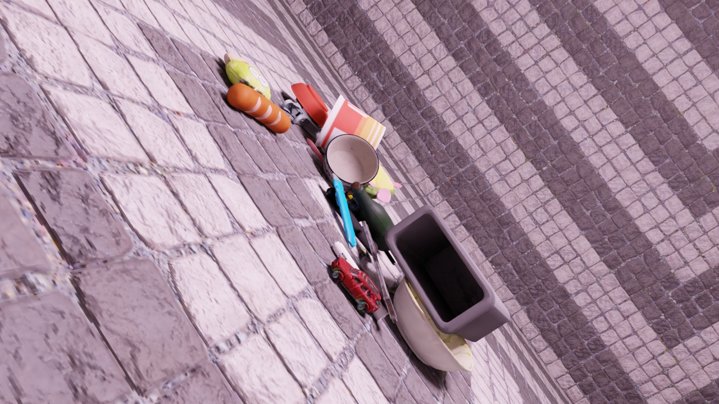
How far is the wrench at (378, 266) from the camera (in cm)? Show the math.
Edge pixels: (364, 221), (395, 323)
Physical size across the line of sight: about 17.3 cm
Size in the image = sqrt((395 - 364)^2 + (323 - 221)^2) = 107 px
Focal length: about 520 px
Distance from the camera = focal length * physical size / size in the image = 520 * 17.3 / 107 = 84.1 cm
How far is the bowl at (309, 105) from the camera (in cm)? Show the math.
Edge pixels: (293, 84), (324, 123)
Physical size across the line of sight: about 11.8 cm
Size in the image = sqrt((324 - 293)^2 + (123 - 84)^2) = 50 px
Distance from the camera = focal length * physical size / size in the image = 520 * 11.8 / 50 = 122.7 cm
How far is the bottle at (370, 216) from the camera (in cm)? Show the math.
Edge pixels: (350, 188), (388, 249)
Physical size across the line of sight: about 13.9 cm
Size in the image = sqrt((388 - 350)^2 + (249 - 188)^2) = 72 px
Distance from the camera = focal length * physical size / size in the image = 520 * 13.9 / 72 = 100.4 cm
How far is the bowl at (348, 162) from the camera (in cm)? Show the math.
Edge pixels: (324, 159), (378, 159)
Physical size across the line of sight: about 11.2 cm
Size in the image = 378 - 324 = 54 px
Distance from the camera = focal length * physical size / size in the image = 520 * 11.2 / 54 = 107.9 cm
